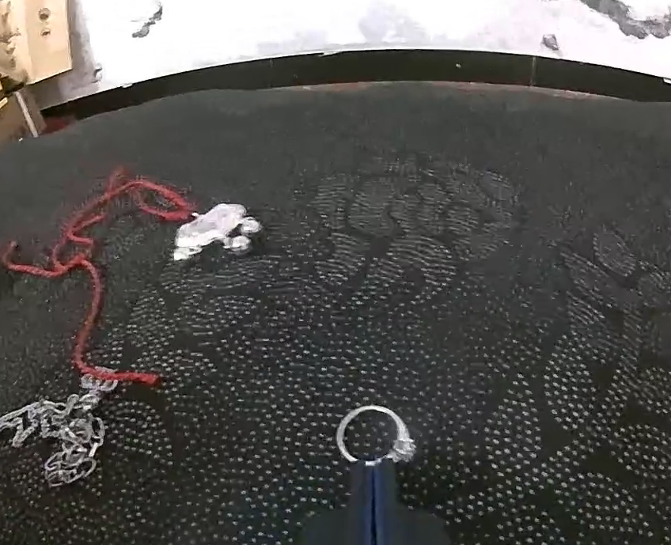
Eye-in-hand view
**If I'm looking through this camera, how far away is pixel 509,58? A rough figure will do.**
Pixel 509,58 sits about 4 feet away.

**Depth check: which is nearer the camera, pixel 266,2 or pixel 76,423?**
Pixel 76,423 is closest.

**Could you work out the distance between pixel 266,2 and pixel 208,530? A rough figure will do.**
Looks like 5 feet.

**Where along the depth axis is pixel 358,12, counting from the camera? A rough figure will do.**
That's 4 feet.

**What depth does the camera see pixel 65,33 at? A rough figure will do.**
Close to 4 feet.

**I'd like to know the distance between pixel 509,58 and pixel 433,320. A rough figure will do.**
Estimated: 5 feet.

